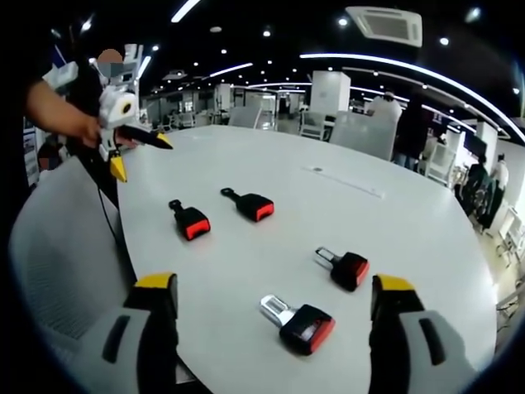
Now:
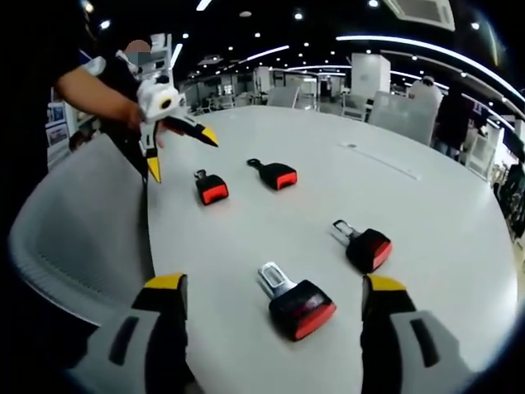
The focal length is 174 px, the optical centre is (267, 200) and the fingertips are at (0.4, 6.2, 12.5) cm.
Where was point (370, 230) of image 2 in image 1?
[349, 253]
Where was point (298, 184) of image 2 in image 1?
[274, 215]
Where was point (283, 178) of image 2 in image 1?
[262, 210]
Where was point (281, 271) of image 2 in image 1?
[281, 301]
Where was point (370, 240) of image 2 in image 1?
[351, 262]
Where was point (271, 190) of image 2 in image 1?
[250, 222]
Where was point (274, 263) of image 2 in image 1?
[273, 295]
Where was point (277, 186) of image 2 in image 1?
[256, 218]
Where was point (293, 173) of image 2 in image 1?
[271, 204]
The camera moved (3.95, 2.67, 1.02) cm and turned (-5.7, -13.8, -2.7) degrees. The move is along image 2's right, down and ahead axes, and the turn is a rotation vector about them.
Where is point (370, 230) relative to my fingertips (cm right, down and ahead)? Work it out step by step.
Same point in image 1: (349, 253)
Lens distortion: too large to triangulate
Depth ≈ 19.5 cm
Right of the camera ≈ 13.3 cm
Down from the camera ≈ 3.9 cm
From the fingertips = (right, down, depth) - fingertips = (13.3, 3.9, 19.5) - (0.4, 6.2, 12.5) = (12.9, -2.3, 7.0) cm
Is that point where the fingertips would close? no
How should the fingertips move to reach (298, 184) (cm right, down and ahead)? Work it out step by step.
Same point in image 1: (274, 215)
Lens distortion: small
Corrected for the turn = (274, 215) rotated by (5.7, 13.8, 2.7) degrees = (317, 199)
Shift in x = 317 - 298 = 19 px
Pixels from centre = 317 - 267 = 50 px
Depth = (focal length × move right - pixels from centre × move ahead) / shift = (174 × 3.95 - 50 × 1.02) / 19 = (687.3 - 51) / 19 = 636.3 / 19 = 33.5 cm
Right of the camera = (x - centre x) × depth / focal length = (298 - 267) × 33.5 / 174 = 6.0 cm
Down from the camera = (y - centre y) × depth / focal length = (184 - 200) × 33.5 / 174 = -3.1 cm
From the fingertips = (right, down, depth) - fingertips = (6.0, -3.1, 33.5) - (0.4, 6.2, 12.5) = (5.6, -9.3, 21.0) cm
Is that point where the fingertips would close? no
